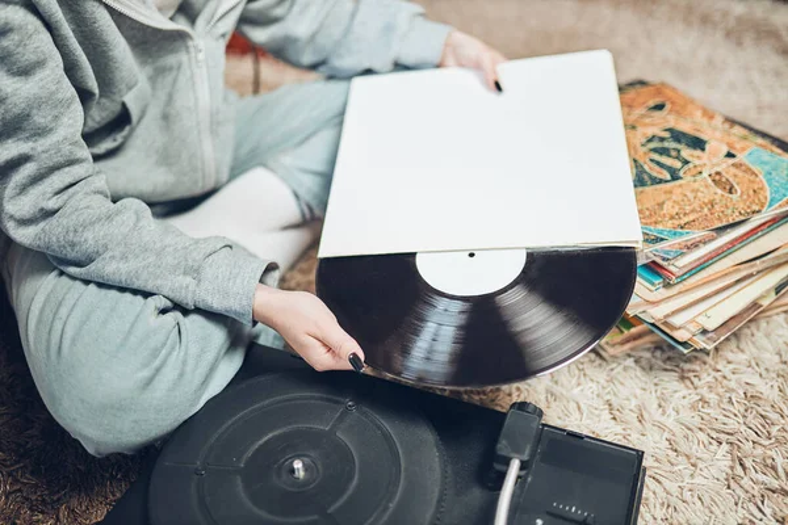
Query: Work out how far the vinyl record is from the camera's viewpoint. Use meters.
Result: 1.06 m
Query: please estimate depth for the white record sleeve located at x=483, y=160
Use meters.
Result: 1.19 m
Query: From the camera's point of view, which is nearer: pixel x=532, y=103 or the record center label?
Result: The record center label
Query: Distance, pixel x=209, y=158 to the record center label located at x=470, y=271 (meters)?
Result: 0.36 m
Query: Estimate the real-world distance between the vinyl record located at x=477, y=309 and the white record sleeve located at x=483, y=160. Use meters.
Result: 0.21 m
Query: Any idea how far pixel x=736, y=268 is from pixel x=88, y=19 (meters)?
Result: 0.71 m
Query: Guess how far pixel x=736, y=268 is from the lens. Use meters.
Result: 1.18 m
